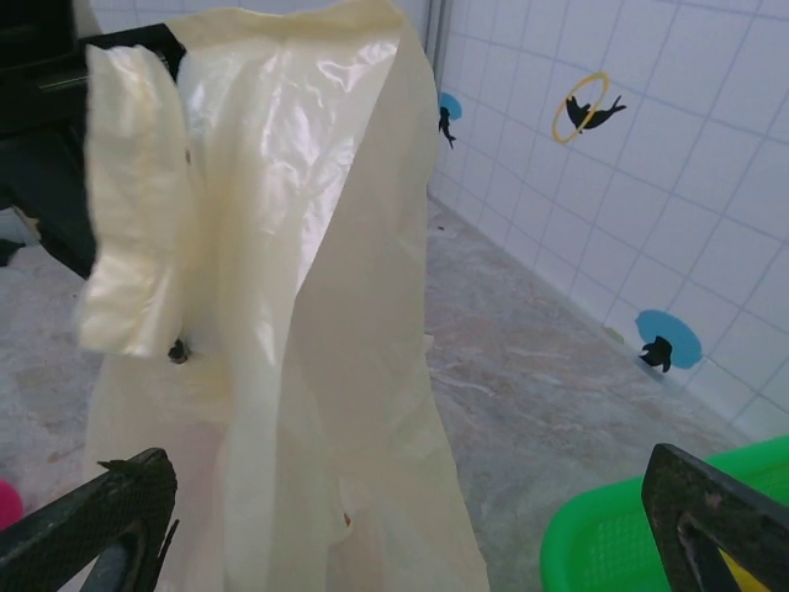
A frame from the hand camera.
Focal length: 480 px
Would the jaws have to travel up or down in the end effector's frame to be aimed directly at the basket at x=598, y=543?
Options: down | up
down

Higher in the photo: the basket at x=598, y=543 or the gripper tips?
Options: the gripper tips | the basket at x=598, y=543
the gripper tips

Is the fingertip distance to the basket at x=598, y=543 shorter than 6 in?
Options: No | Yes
No

